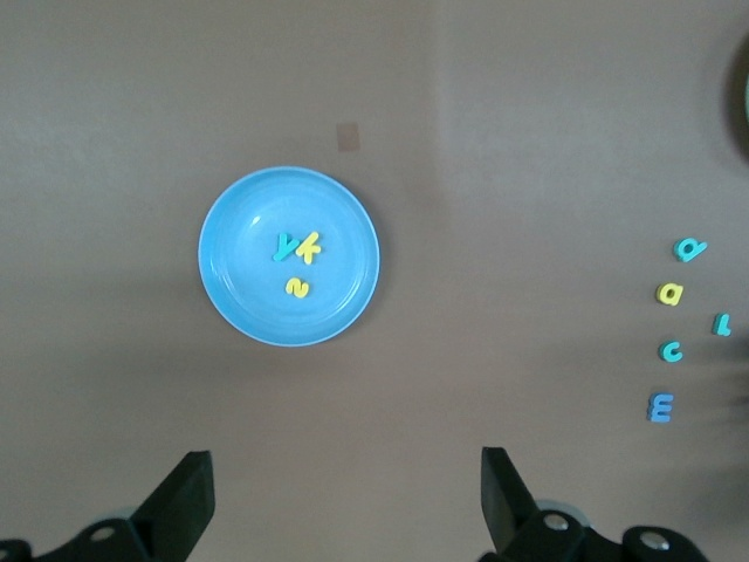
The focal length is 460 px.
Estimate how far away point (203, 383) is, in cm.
54.3
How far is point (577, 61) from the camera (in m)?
0.492
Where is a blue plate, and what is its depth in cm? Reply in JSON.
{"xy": [234, 281], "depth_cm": 51.4}
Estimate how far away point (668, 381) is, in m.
0.558
